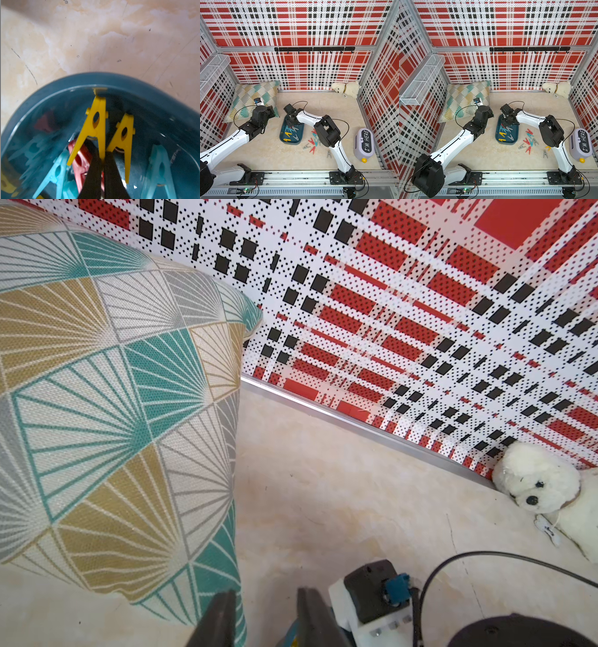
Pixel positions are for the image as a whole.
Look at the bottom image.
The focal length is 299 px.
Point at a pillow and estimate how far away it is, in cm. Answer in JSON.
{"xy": [20, 381], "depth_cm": 17.4}
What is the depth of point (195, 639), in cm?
7.1
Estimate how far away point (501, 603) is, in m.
0.439
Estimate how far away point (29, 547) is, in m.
0.172
